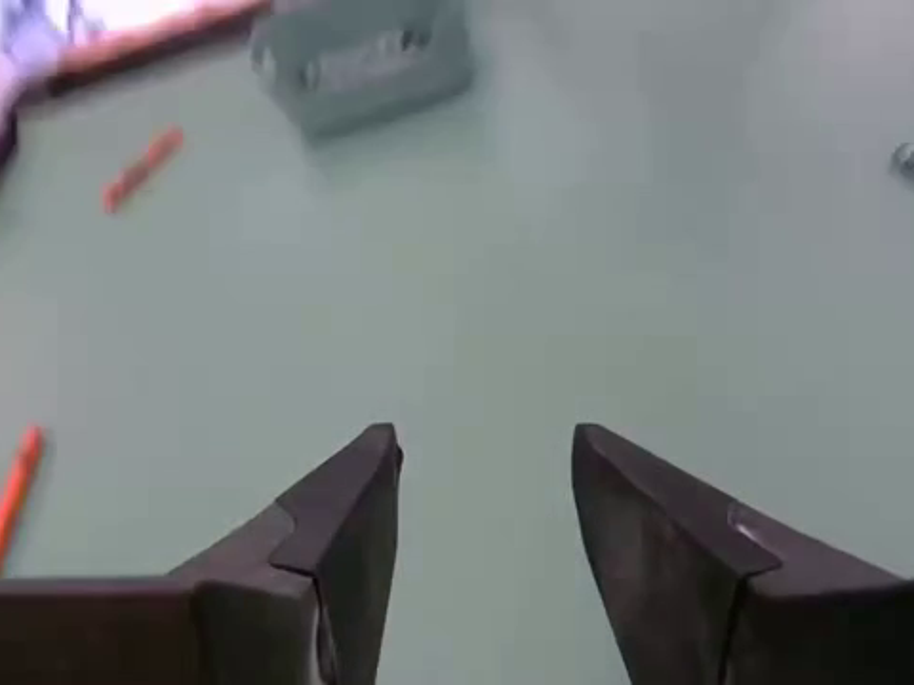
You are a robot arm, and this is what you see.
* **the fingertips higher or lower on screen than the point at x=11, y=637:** higher
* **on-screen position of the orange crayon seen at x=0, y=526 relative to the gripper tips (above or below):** below
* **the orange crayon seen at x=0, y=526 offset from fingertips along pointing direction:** 5.9 inches
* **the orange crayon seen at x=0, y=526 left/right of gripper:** left
